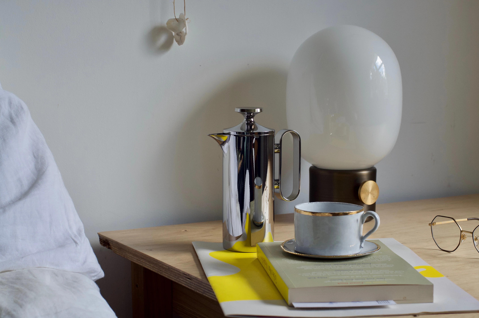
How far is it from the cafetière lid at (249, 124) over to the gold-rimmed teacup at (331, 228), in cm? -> 20.6cm
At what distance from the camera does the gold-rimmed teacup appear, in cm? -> 78.0cm
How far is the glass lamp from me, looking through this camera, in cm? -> 99.7cm
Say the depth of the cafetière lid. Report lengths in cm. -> 88.8cm
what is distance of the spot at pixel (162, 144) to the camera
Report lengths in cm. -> 110.3cm
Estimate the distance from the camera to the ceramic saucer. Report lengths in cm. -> 79.6cm
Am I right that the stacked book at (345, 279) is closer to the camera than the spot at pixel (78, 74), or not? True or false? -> true
